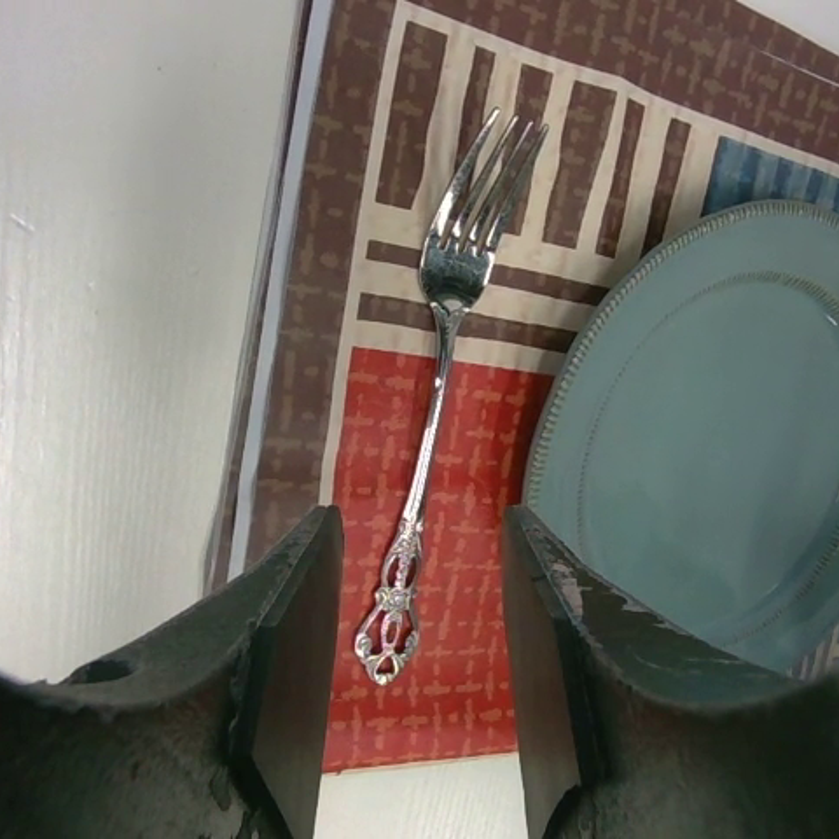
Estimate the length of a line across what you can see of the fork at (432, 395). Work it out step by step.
Actual size ≈ 19.1 cm
Opposite edges: (365, 666), (496, 142)
Size in pixels = √((496 - 365)² + (666 - 142)²) = 540 px
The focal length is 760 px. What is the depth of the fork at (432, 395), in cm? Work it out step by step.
Distance = focal length · actual size / size in pixels = 760 · 19.1 / 540 = 26.9 cm
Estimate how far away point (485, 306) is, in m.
0.267
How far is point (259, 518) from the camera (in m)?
0.251
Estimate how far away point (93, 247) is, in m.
0.213
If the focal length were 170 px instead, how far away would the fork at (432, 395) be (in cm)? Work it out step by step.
Distance = focal length · actual size / size in pixels = 170 · 19.1 / 540 = 6.0 cm
